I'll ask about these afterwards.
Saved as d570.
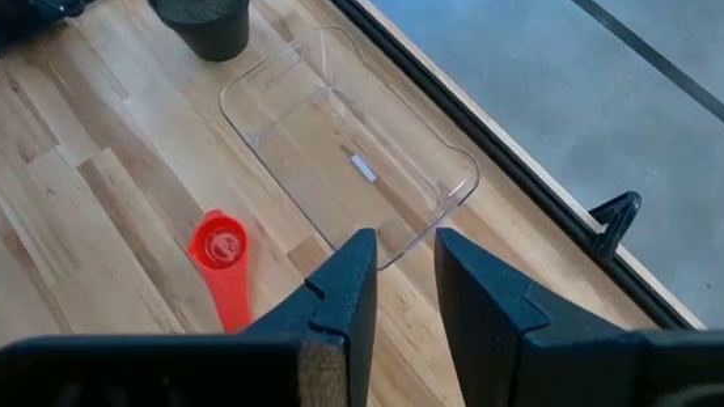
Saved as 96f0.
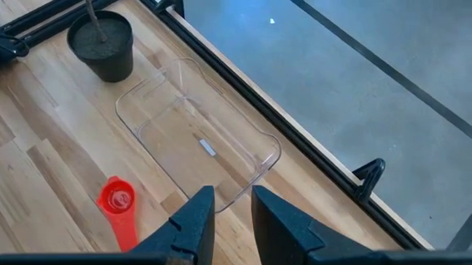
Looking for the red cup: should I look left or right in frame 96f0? Left
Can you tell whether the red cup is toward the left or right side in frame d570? Left
